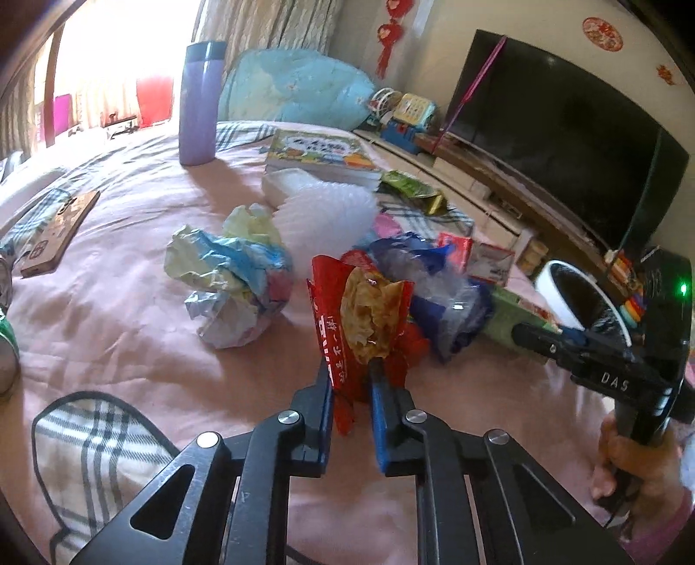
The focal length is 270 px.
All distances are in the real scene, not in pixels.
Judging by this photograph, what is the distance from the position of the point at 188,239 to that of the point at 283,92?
1.608 m

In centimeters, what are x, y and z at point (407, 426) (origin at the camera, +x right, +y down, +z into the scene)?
(1.7, 3.9, 7.3)

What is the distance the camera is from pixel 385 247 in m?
0.201

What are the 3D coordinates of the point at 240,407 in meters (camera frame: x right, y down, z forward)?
(-0.061, 0.060, 0.131)

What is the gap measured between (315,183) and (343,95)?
1494mm

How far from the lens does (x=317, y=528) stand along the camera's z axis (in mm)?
94

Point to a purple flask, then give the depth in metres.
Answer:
(198, 104), 0.254 metres

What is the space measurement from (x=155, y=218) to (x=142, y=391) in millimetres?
189

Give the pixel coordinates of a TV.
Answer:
(564, 126)

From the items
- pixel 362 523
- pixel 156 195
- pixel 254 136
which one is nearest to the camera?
pixel 362 523

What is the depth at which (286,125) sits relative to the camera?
1.602ft

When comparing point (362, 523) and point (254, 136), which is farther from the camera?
point (254, 136)

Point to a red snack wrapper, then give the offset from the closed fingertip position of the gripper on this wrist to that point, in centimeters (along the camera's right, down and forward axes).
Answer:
[369,321], offset (0.9, -2.5, -1.4)

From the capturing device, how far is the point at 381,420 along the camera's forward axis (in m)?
0.077

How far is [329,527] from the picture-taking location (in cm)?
9.5

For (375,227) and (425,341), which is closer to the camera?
(425,341)

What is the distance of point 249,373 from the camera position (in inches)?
5.78

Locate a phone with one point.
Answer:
(56, 234)

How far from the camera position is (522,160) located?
37.84 inches

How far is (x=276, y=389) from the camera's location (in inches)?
5.67

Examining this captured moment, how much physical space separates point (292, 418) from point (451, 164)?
129.9 centimetres
